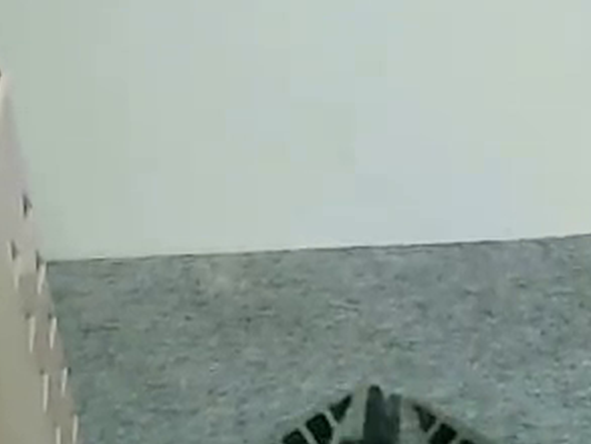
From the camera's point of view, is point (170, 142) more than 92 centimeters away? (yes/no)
no
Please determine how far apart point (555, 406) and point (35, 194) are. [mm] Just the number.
284
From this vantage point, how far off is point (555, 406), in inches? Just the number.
13.6
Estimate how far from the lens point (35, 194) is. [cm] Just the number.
48.7
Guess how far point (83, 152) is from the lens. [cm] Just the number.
47.6
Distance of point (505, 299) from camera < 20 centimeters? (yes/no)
no
